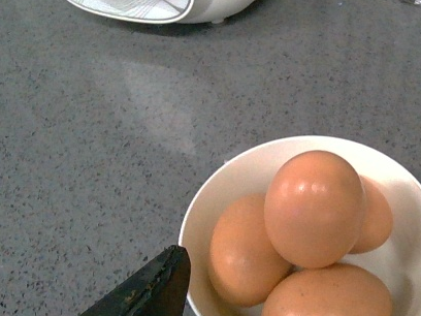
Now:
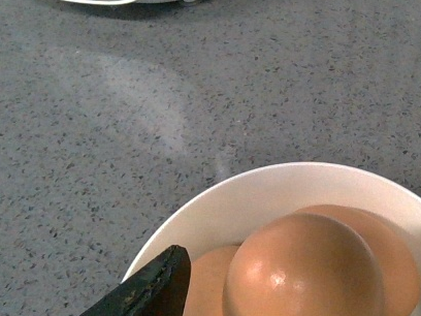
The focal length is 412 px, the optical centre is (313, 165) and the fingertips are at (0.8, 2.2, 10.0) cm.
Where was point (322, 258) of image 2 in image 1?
[328, 175]
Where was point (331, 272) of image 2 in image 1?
[334, 183]
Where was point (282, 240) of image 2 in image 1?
[303, 165]
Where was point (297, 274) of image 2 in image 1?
[313, 184]
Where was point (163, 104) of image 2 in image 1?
[198, 101]
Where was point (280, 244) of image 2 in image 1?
[301, 167]
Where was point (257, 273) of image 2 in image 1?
[287, 185]
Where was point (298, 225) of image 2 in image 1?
[314, 155]
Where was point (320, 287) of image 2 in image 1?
[327, 192]
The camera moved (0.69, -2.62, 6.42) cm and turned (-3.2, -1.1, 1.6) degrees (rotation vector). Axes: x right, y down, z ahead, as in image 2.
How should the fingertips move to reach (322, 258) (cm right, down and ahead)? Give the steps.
Same point in image 1: (328, 175)
Lens distortion: small
Without the rotation = (328, 175) rotated by (3.2, 1.1, -1.6) degrees = (336, 151)
Disparity in y = 151 - 258 = -107 px
Pixels from centre = 151 - 165 = -14 px
Depth = (focal length * move down - pixels from centre * move ahead) / disparity = (412 * (-2.62) - (-14) * 6.42) / (-107) = (-1079.44 - (-89.88)) / (-107) = -989.56 / (-107) = 9.2 cm
Right of the camera = (x - centre x) * depth / focal length = (322 - 313) * 9.2 / 412 = 0.2 cm
Down from the camera = (y - centre y) * depth / focal length = (258 - 165) * 9.2 / 412 = 2.1 cm
From the fingertips = (right, down, depth) - fingertips = (0.2, 2.1, 9.2) - (0.8, 2.2, 10.0) = (-0.6, -0.1, -0.8) cm
Between the fingers? yes
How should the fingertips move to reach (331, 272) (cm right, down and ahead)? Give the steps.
Same point in image 1: (334, 183)
Lens distortion: small
Without the rotation = (334, 183) rotated by (3.2, 1.1, -1.6) degrees = (342, 159)
Disparity in y = 159 - 272 = -113 px
Pixels from centre = 159 - 165 = -6 px
Depth = (focal length * move down - pixels from centre * move ahead) / disparity = (412 * (-2.62) - (-6) * 6.42) / (-113) = (-1079.44 - (-38.52)) / (-113) = -1040.92 / (-113) = 9.2 cm
Right of the camera = (x - centre x) * depth / focal length = (331 - 313) * 9.2 / 412 = 0.4 cm
Down from the camera = (y - centre y) * depth / focal length = (272 - 165) * 9.2 / 412 = 2.4 cm
From the fingertips = (right, down, depth) - fingertips = (0.4, 2.4, 9.2) - (0.8, 2.2, 10.0) = (-0.4, 0.2, -0.8) cm
Between the fingers? yes
